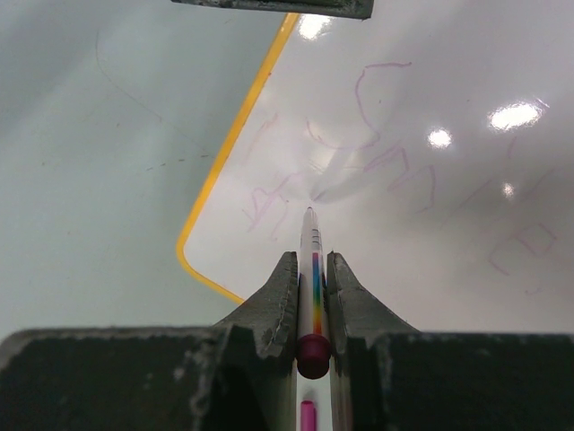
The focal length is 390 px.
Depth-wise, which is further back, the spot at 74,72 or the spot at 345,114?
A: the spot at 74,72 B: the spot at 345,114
A: the spot at 74,72
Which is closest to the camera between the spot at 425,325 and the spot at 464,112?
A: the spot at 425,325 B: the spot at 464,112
B: the spot at 464,112
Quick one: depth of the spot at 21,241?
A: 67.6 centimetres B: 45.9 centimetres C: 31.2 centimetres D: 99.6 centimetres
C: 31.2 centimetres
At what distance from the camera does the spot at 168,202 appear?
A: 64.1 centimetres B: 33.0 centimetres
B: 33.0 centimetres
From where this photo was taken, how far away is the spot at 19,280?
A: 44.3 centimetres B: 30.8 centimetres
B: 30.8 centimetres
